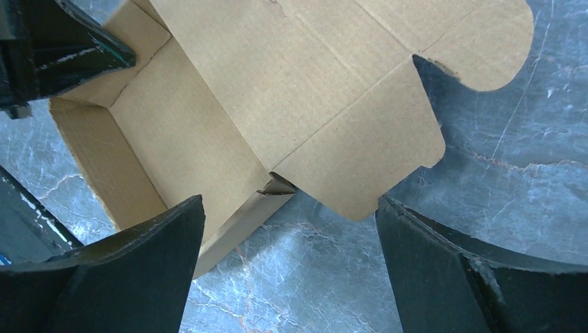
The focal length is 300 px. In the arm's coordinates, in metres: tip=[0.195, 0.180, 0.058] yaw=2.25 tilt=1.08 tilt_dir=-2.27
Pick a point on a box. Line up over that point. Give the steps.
Box: at (268, 98)
Spot straight below the gripper: (316, 204)
Error right in the picture ≈ -0.011 m
Error up in the picture ≈ 0.054 m
Picture right, in the arm's axes = (cos(yaw), sin(yaw)) = (cos(2.25), sin(2.25)) = (-0.628, 0.778)
Picture up, in the arm's axes = (-sin(yaw), cos(yaw)) = (-0.778, -0.628)
Move = error right * picture right + error up * picture up = -0.011 * (-0.628, 0.778) + 0.054 * (-0.778, -0.628) = (-0.035, -0.042) m
New position = tip + move = (0.195, 0.180) + (-0.035, -0.042) = (0.160, 0.138) m
Length of the move = sqrt((-0.035)^2 + (-0.042)^2) = 0.055 m
Lined up before the move (within 0.02 m)? 0.055 >= 0.02, so no
